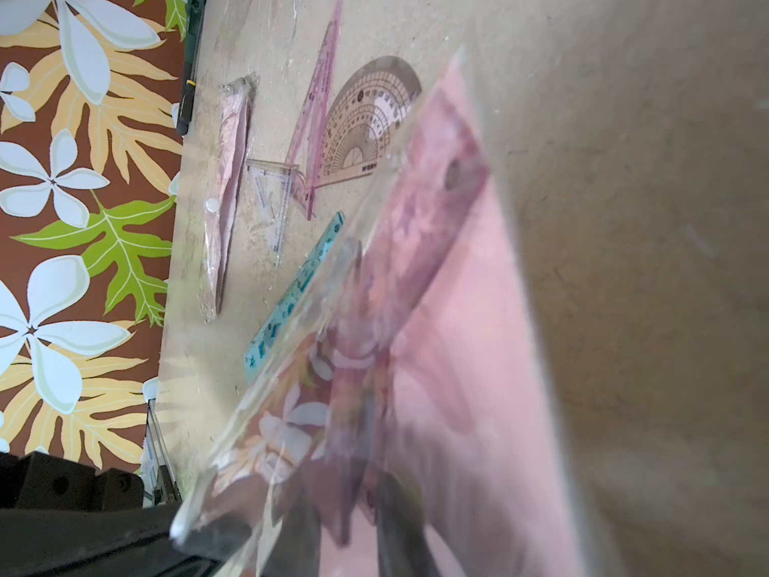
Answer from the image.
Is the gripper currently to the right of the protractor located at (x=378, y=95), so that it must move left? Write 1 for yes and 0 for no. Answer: 0
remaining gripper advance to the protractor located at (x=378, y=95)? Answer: 0.138 metres
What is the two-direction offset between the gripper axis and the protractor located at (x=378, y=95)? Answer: right 0.016 metres, up 0.098 metres
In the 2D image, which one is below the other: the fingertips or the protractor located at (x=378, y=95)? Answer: the fingertips
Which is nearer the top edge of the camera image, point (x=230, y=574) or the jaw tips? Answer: the jaw tips
